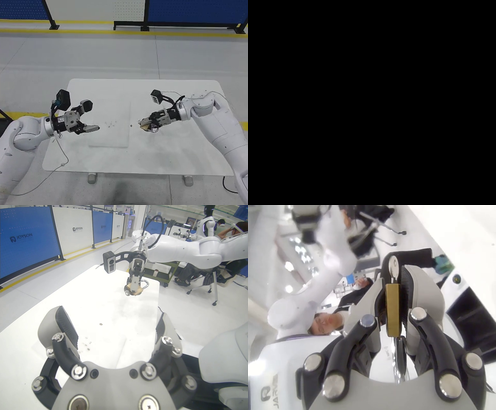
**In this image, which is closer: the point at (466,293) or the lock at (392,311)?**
The lock at (392,311).

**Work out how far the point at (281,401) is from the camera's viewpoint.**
15.3 in.

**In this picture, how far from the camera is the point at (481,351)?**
28.9 in.

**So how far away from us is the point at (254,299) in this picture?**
157.1 in.

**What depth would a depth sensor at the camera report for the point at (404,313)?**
4.0 in.

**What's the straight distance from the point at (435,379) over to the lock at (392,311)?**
1.8 in.

